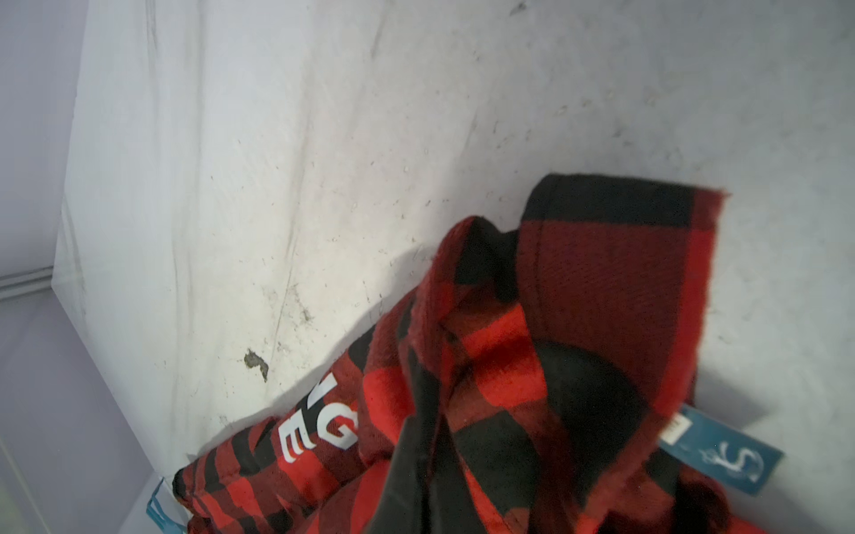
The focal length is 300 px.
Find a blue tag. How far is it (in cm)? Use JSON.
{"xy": [734, 459], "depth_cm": 8.8}
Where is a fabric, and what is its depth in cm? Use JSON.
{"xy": [485, 379], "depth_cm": 12.5}
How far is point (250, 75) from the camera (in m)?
0.163
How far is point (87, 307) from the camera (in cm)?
44.8
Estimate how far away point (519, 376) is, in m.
0.117
